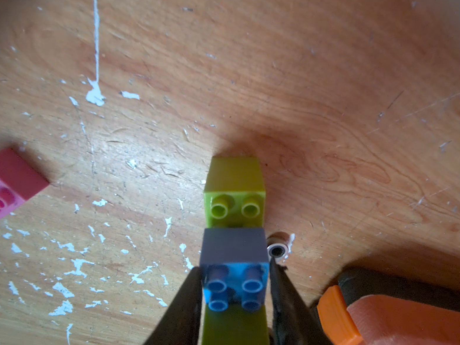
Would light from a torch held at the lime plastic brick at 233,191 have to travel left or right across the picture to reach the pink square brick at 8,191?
Left

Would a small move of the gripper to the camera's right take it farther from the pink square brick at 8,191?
Yes

